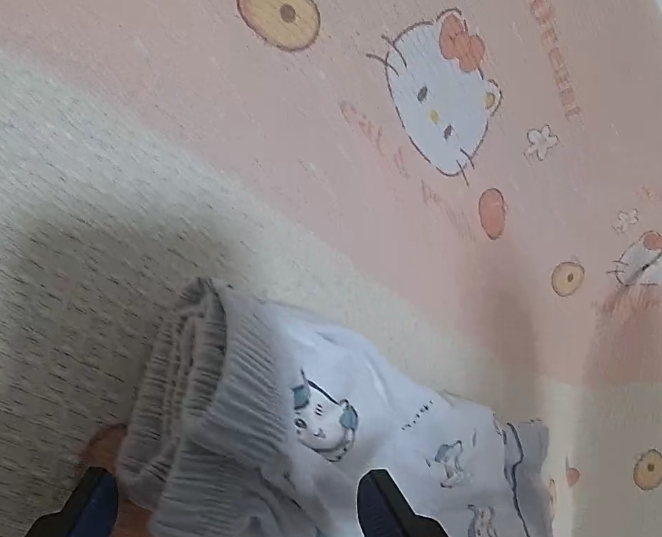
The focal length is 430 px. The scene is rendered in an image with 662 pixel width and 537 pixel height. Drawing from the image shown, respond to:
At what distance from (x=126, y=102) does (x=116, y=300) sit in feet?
0.311

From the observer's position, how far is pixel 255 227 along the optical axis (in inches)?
7.47

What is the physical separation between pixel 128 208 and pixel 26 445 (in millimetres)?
90

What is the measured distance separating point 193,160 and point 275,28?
0.155m

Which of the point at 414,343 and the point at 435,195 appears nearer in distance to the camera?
the point at 414,343

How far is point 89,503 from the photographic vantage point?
0.070 meters

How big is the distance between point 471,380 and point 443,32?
0.310 m

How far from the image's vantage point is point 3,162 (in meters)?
0.109

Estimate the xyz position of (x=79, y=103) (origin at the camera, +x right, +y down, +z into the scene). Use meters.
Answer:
(-0.095, -0.072, 0.142)

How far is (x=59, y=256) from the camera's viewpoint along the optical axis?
113 mm

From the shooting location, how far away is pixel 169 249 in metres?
0.148

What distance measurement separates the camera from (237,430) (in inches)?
3.71

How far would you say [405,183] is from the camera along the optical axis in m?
0.355

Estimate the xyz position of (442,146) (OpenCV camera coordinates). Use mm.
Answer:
(118, -128, 421)

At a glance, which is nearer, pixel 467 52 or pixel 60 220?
pixel 60 220

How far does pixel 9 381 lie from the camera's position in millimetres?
86

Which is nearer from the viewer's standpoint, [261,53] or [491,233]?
[261,53]

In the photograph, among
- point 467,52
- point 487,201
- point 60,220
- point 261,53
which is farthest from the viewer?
point 487,201

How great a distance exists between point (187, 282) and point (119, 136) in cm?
6.8

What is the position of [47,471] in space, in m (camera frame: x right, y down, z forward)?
(-0.073, 0.051, 0.084)

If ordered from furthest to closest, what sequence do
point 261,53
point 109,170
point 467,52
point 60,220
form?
point 467,52, point 261,53, point 109,170, point 60,220

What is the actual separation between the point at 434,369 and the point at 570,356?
51.2cm

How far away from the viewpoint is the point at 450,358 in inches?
11.83
